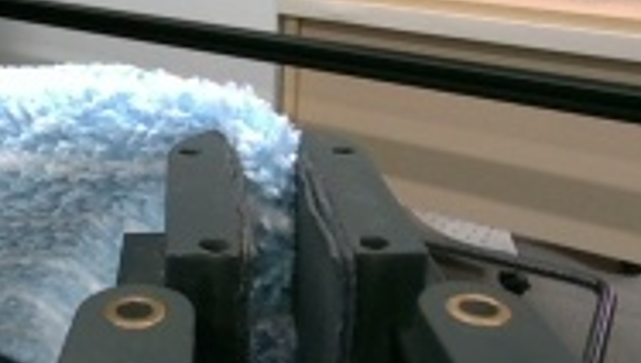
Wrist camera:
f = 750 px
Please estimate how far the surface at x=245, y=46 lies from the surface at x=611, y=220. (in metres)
Approximately 0.710m.
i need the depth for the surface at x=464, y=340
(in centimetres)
Approximately 6.9cm.
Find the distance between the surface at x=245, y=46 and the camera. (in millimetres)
Approximately 1123mm.
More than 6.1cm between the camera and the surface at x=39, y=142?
Yes.
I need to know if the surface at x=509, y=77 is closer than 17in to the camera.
No.
